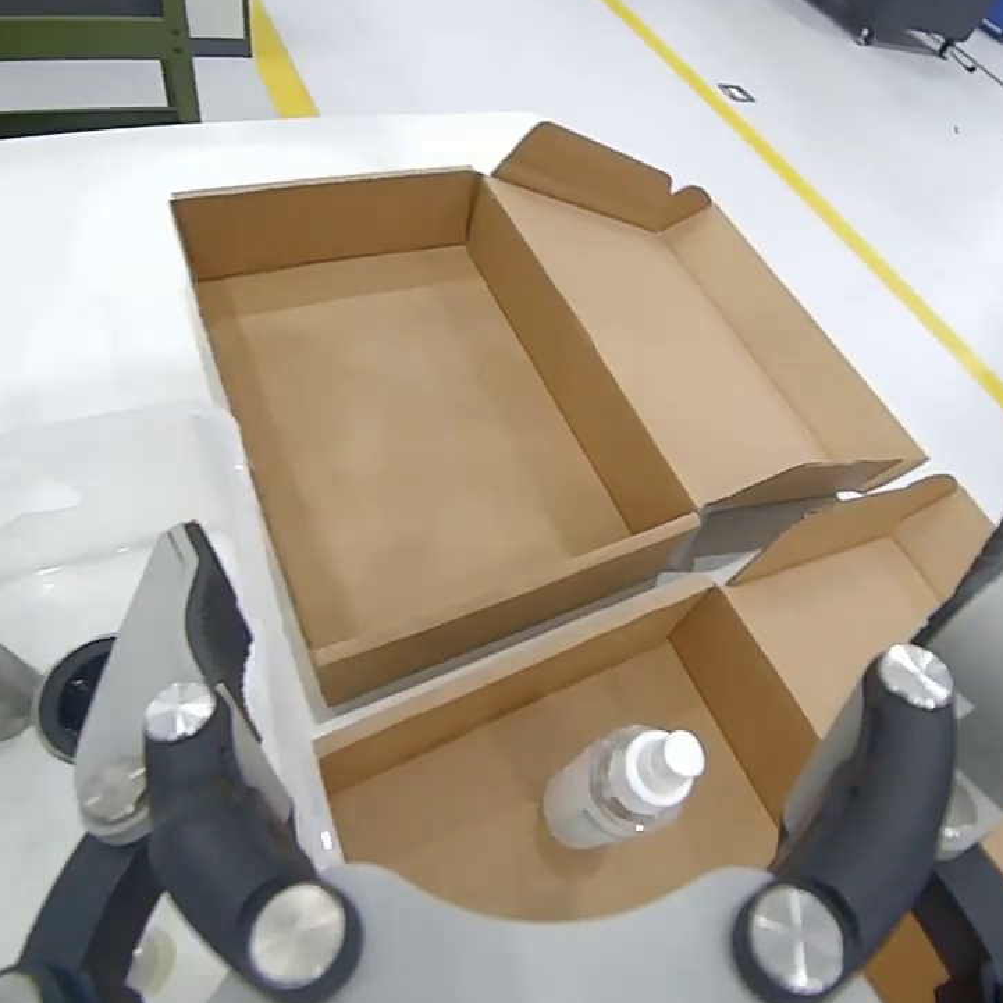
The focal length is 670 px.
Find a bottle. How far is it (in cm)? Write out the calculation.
Position in the image: (619, 788)
Edge pixels: (607, 734), (640, 833)
Apparent span = √((640 − 607)² + (833 − 734)²) = 104 px
Actual span ≈ 3.9 cm
Depth = focal length × actual span ÷ apparent span = 670 × 3.9 ÷ 104 = 25.1 cm
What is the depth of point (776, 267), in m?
1.678
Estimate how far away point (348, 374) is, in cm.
44.1
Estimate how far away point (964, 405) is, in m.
1.556
